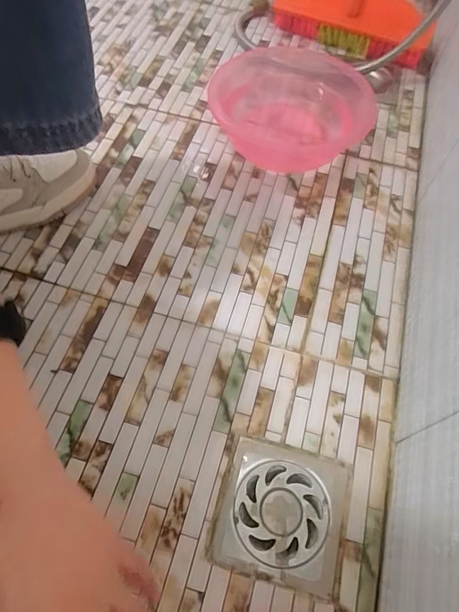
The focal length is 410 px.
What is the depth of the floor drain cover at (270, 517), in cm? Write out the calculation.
Edges: (299, 449), (267, 578)
Actual size ≈ 11.1 cm
Apparent size = √((299 - 267)² + (578 - 449)²) = 133 px
Depth = focal length × actual size / apparent size = 410 × 11.1 / 133 = 34.2 cm
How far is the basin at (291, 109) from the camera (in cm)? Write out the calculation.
Edges: (208, 107), (377, 107)
Actual size ≈ 22.7 cm
Apparent size = 377 - 208 = 169 px
Depth = focal length × actual size / apparent size = 410 × 22.7 / 169 = 55.1 cm
